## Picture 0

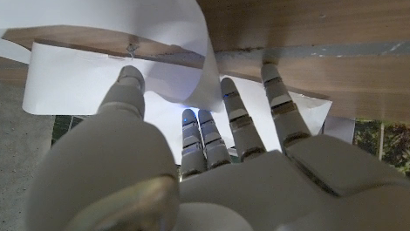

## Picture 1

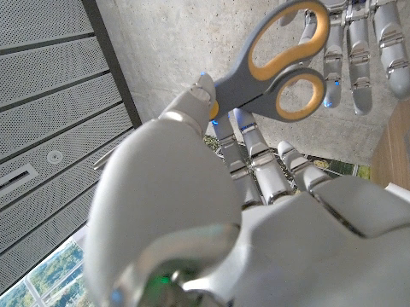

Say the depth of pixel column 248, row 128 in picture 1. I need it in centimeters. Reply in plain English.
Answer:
The photo places pixel column 248, row 128 in picture 1 at a depth of 13.6 cm.
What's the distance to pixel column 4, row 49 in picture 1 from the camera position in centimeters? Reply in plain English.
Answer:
In camera coordinates, pixel column 4, row 49 in picture 1 has a depth of 99.2 cm.
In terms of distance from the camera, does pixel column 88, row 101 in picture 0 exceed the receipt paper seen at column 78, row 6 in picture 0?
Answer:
Yes.
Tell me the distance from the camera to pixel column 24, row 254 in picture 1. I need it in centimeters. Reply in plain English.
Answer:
Measured from the camera, pixel column 24, row 254 in picture 1 is 121.0 cm away.
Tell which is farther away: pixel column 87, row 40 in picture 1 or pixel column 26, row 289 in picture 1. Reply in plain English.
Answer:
Of pixel column 87, row 40 in picture 1 and pixel column 26, row 289 in picture 1, the camera is farther from pixel column 87, row 40 in picture 1.
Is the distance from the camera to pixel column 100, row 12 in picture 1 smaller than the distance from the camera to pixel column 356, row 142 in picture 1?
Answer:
No.
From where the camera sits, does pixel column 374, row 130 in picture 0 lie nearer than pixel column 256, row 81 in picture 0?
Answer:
No.
